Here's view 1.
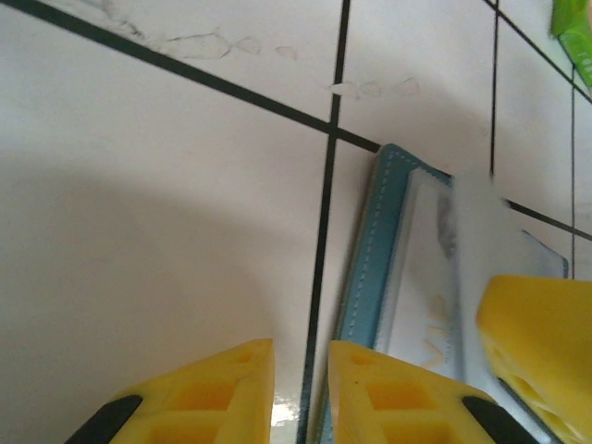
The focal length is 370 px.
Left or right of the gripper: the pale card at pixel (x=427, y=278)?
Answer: Right, as far as I can tell.
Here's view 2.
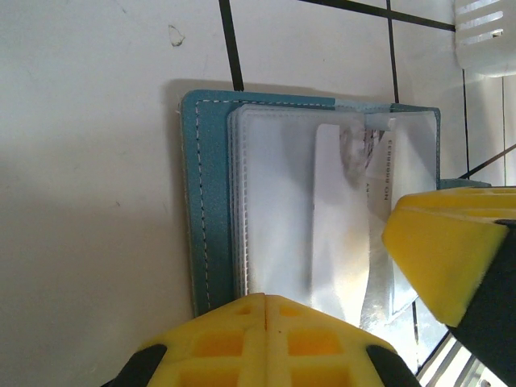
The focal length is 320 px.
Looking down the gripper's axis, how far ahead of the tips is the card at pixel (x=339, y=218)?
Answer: Around 30 mm forward.
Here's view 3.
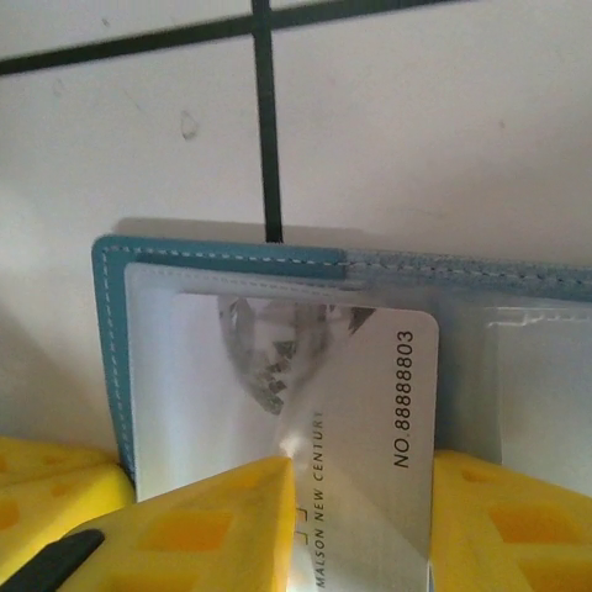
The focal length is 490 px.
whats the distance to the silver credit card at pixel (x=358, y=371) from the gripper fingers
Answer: It measures 23 mm.
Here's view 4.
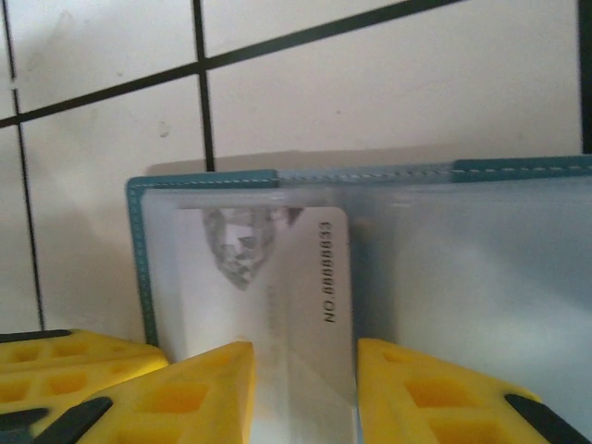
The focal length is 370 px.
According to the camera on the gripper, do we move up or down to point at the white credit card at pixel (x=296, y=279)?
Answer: Move the hand up.
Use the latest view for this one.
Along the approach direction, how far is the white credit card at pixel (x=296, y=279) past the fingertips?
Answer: Roughly 10 mm.
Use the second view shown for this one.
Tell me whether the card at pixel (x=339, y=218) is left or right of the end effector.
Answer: Right!
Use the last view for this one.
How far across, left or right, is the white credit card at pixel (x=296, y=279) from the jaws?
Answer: Looks like 2 mm to the left.
